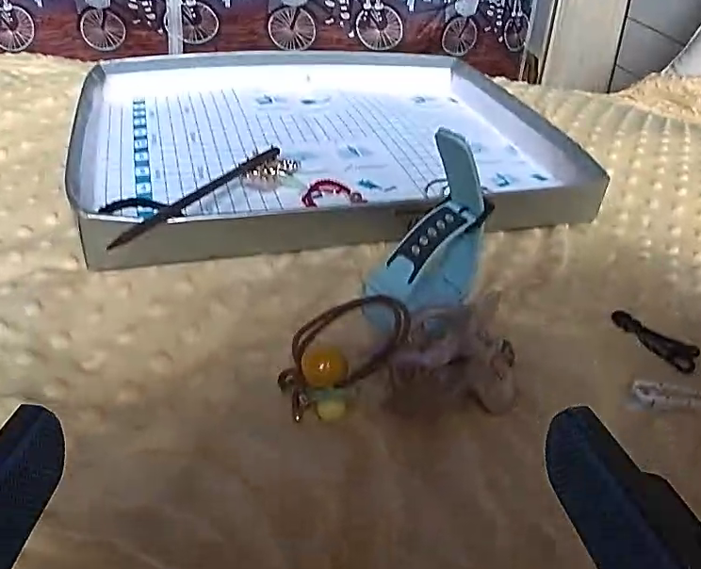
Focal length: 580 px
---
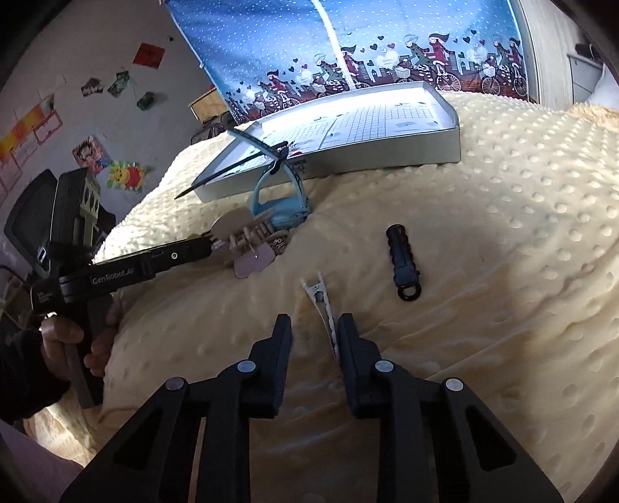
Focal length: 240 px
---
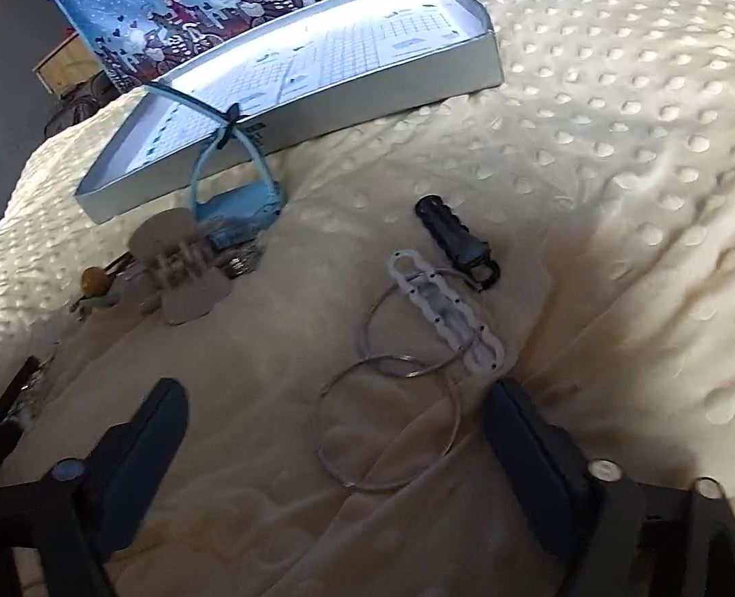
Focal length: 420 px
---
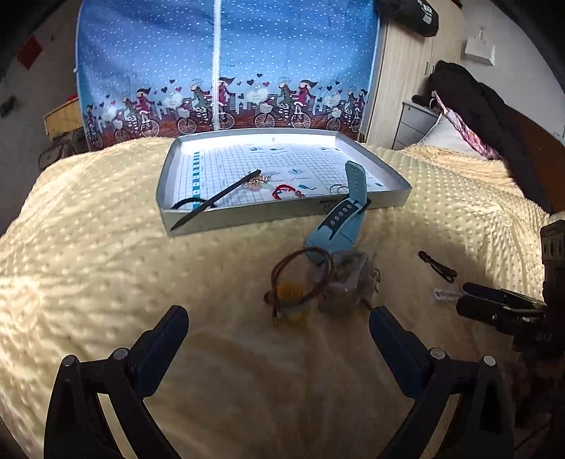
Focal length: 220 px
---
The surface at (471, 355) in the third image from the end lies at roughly 0.078 m from the camera.
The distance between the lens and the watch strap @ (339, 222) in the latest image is 0.197 m.
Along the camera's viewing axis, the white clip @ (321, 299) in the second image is 0.132 m out.
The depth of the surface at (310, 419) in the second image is 0.085 m.
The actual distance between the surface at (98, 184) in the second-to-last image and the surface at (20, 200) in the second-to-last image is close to 0.455 m.
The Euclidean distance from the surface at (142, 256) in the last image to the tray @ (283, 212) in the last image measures 0.154 m.
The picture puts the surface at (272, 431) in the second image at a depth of 0.085 m.
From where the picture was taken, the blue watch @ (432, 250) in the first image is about 0.276 m away.
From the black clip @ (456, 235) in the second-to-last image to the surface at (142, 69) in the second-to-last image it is 1.337 m.
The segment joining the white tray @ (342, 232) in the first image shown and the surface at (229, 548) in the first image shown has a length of 0.202 m.
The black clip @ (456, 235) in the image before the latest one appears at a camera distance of 0.155 m.
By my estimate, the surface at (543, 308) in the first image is 0.308 m from the camera.
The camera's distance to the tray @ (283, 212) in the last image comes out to 0.237 m.
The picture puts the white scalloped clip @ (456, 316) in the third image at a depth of 0.133 m.
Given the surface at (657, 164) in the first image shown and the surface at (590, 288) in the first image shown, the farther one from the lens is the surface at (657, 164) in the first image shown.
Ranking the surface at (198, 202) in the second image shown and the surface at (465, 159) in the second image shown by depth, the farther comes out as the surface at (198, 202) in the second image shown.
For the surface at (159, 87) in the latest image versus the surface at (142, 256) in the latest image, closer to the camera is the surface at (142, 256) in the latest image.
